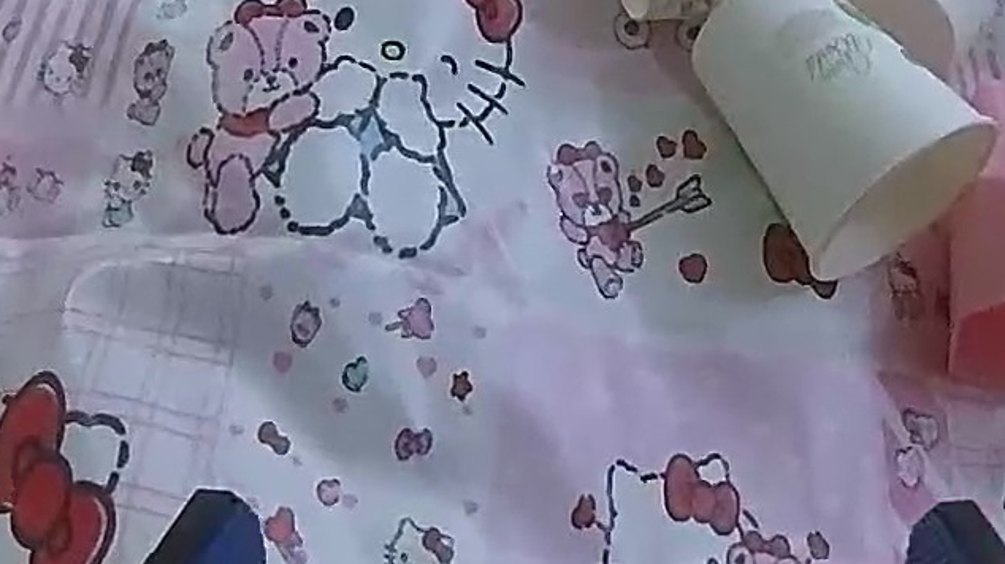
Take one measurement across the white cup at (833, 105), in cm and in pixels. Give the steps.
Actual size ~ 5.7 cm
Edges: (762, 177), (897, 42)
Size in the image = sqrt((897 - 762)**2 + (177 - 42)**2) = 191 px
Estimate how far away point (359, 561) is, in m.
0.221
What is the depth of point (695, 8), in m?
0.318
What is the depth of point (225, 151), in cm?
26.0
